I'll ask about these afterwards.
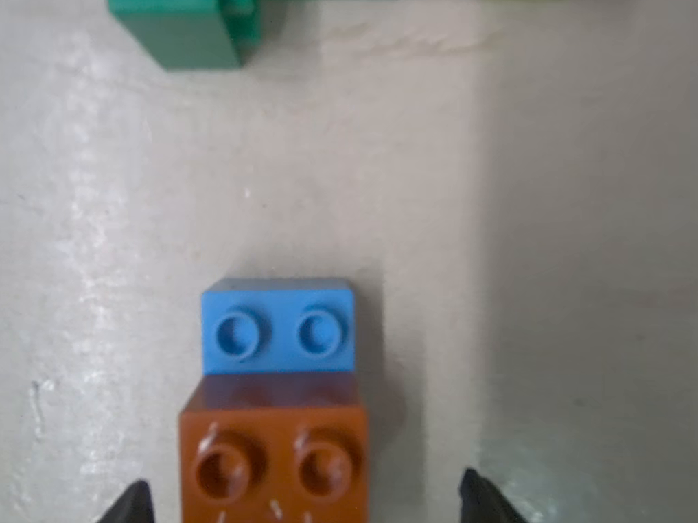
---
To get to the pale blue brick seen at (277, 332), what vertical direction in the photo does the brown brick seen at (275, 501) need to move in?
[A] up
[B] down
A
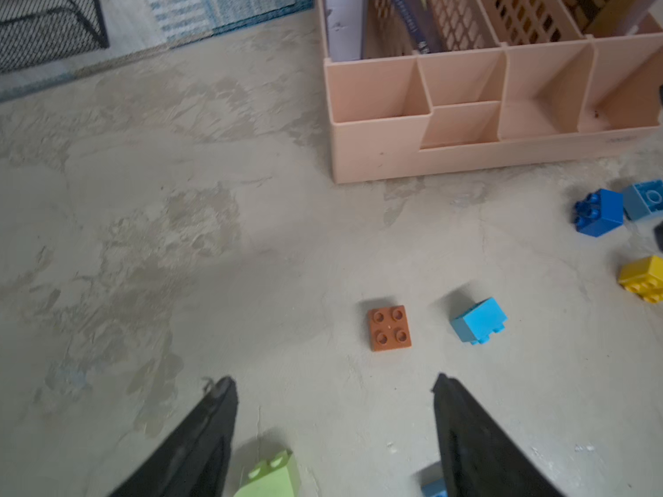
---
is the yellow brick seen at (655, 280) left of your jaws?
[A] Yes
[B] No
B
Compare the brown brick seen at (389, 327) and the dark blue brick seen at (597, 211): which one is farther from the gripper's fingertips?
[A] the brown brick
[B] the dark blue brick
B
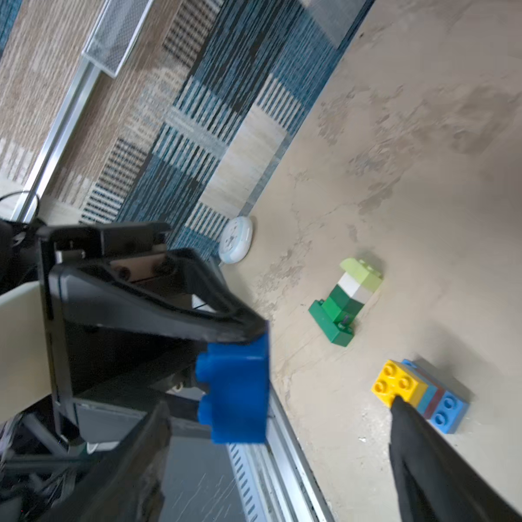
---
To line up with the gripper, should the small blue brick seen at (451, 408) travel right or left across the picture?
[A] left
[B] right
A
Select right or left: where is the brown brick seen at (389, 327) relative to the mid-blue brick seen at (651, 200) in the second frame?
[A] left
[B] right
A
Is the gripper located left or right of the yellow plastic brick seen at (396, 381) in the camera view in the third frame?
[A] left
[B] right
A
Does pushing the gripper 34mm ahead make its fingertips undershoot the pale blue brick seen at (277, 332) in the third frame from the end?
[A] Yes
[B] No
B
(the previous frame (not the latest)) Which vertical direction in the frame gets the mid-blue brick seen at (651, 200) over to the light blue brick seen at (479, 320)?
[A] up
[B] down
B
